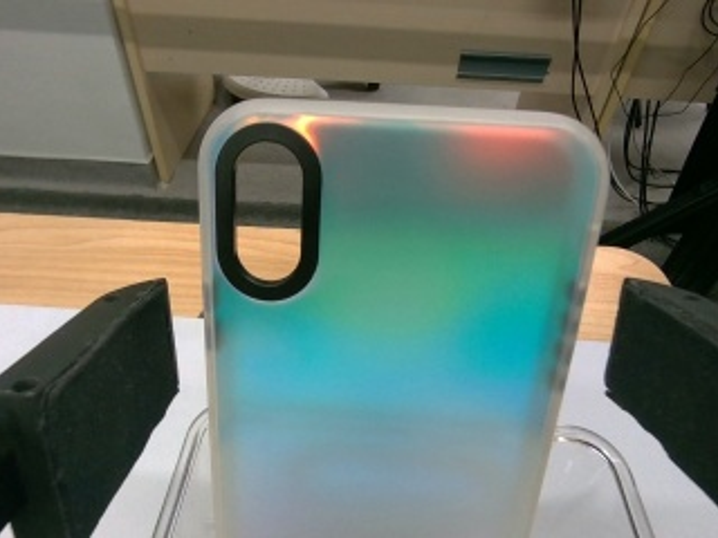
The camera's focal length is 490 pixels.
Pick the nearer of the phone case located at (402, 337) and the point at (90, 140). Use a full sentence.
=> Between the phone case located at (402, 337) and the point at (90, 140), the one more in the foreground is the phone case located at (402, 337).
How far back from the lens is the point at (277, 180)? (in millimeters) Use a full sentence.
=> In camera coordinates, the point at (277, 180) has a depth of 1478mm.
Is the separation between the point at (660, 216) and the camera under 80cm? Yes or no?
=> no
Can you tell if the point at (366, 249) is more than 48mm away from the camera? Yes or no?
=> yes
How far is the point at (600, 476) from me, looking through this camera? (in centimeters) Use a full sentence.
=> In camera coordinates, the point at (600, 476) has a depth of 18.3cm.
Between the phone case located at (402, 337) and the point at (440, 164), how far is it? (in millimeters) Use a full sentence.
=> A string stretched from the point at (440, 164) to the phone case located at (402, 337) would measure 35mm.
